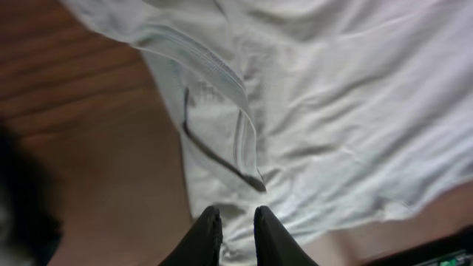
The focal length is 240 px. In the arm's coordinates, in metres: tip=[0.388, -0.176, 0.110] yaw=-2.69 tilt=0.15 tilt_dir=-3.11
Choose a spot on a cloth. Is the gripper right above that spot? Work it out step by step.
Cloth: pixel (327, 81)
Where the gripper would land: (217, 103)
Offset right in the image ≈ 0.092 m
Offset up in the image ≈ 0.015 m
Image right, in the arm's axes = (cos(yaw), sin(yaw)) = (cos(-2.69), sin(-2.69)) = (-0.900, -0.436)
Image up, in the arm's axes = (-sin(yaw), cos(yaw)) = (0.436, -0.900)
Move = offset right × image right + offset up × image up = 0.092 × (-0.900, -0.436) + 0.015 × (0.436, -0.900) = (-0.076, -0.054) m
New position = tip + move = (0.388, -0.176) + (-0.076, -0.054) = (0.312, -0.230) m
Distance to move = √((-0.076)² + (-0.054)²) = 0.093 m
Lined up (within 0.02 m)? 0.093 ≥ 0.02, so no
